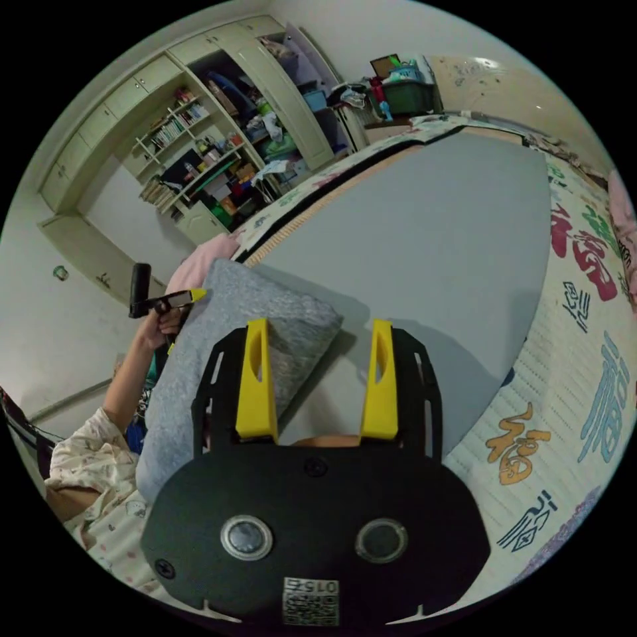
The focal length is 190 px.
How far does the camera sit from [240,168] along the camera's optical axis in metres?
2.268

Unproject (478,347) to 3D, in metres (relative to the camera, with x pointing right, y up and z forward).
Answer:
(0.216, -0.035, 0.192)

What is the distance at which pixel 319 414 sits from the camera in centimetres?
24.4

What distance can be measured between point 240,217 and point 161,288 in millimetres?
2050

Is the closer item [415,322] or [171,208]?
[415,322]

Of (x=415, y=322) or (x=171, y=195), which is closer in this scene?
(x=415, y=322)

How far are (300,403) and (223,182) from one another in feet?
11.750

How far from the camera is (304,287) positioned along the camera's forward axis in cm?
38.5

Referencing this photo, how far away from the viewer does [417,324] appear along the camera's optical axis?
248mm

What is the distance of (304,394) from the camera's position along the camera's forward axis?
0.268 m

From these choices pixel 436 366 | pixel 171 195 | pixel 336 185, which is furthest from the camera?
pixel 171 195

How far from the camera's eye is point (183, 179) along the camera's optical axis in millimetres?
1968

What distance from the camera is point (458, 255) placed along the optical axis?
0.262 metres

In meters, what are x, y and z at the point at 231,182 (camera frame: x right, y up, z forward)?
(-1.406, 2.330, 2.504)

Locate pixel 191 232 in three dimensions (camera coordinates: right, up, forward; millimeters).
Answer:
(-1942, 1384, 2399)

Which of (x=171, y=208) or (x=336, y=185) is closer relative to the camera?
(x=336, y=185)

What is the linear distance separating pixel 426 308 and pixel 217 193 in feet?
11.638

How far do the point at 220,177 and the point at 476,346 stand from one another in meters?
3.672

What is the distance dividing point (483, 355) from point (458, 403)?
0.235 ft

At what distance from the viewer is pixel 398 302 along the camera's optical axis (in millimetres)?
278

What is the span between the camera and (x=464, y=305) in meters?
0.224

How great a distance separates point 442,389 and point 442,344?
60 mm

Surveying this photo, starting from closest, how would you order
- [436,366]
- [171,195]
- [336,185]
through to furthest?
[436,366], [336,185], [171,195]
